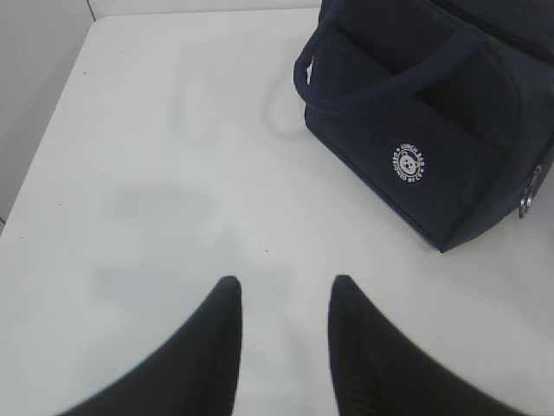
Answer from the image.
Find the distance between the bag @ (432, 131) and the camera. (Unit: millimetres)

I'd estimate 334 millimetres.

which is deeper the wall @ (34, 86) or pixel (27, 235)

The farther one is the wall @ (34, 86).

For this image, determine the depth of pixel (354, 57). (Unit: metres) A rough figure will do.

Close to 0.38 metres.

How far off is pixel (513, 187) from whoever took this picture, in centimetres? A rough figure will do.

Pixel (513, 187) sits about 33 centimetres away.

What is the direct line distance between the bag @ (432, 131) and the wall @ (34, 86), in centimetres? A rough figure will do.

56 centimetres or so.

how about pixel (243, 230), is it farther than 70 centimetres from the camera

no

